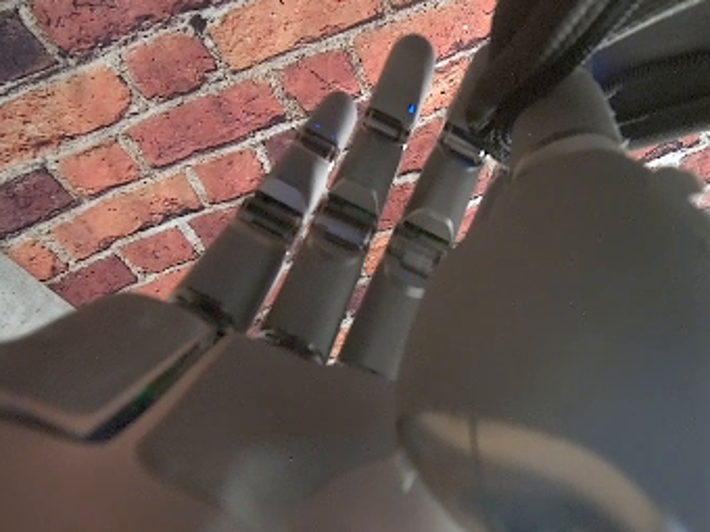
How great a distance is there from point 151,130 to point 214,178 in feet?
0.287

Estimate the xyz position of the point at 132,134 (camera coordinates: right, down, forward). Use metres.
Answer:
(-0.260, -0.145, 0.580)

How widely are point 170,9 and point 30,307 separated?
0.550 metres

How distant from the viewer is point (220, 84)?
1.813ft

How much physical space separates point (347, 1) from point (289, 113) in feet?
0.457

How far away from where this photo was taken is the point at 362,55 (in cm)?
54.2

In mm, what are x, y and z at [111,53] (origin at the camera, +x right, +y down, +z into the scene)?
(-255, -210, 521)

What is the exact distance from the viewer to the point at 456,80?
1.890 feet

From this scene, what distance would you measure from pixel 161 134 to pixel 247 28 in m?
0.162

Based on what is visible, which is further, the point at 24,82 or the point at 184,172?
the point at 184,172

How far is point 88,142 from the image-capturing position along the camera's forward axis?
22.88 inches

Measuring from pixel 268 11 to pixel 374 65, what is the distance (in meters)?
0.128

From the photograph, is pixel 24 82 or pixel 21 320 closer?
pixel 24 82

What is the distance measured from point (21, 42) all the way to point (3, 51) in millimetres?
21

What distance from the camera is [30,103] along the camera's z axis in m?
0.544

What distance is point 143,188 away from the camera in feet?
2.063

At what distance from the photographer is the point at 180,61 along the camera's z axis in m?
0.533

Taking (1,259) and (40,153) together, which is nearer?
(40,153)

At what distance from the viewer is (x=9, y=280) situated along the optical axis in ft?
2.584

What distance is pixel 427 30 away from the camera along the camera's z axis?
531 mm

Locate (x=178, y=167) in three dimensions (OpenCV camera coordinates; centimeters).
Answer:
(-22.0, -11.6, 61.4)

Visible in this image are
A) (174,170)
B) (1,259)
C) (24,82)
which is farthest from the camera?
(1,259)

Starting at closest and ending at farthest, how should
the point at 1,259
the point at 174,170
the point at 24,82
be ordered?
the point at 24,82 < the point at 174,170 < the point at 1,259
